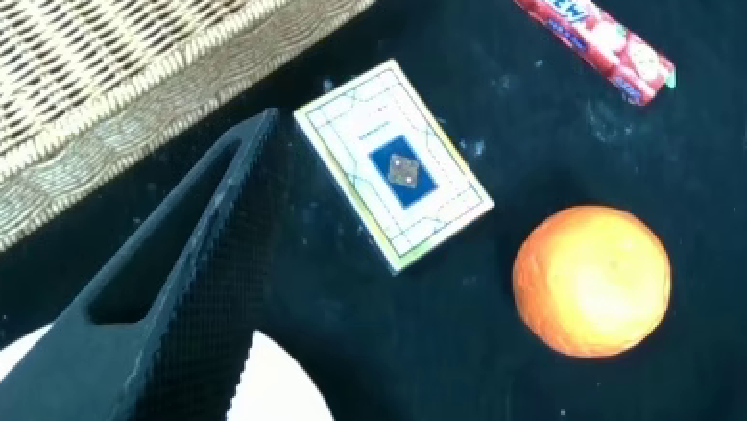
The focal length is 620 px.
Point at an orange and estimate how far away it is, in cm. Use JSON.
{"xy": [590, 270], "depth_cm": 26.5}
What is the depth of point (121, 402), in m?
0.07
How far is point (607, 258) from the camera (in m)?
0.27
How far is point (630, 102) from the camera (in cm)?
37.1
